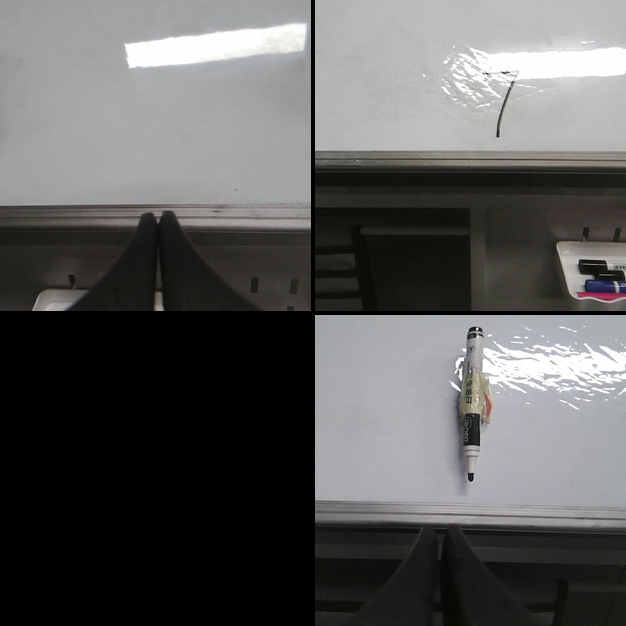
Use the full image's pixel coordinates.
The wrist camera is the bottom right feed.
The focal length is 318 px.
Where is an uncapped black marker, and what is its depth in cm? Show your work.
Position in the image: (472, 400)
Opposite edges: (472, 482), (478, 327)
Apparent size = √((478 - 472)² + (482 - 327)²) = 155 px
Physical size ≈ 13.8 cm
Distance from the camera = focal length · physical size / apparent size = 318 · 13.8 / 155 = 28.3 cm
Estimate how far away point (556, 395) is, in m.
0.31
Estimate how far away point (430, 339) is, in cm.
32.0
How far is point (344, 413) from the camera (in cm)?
30.0
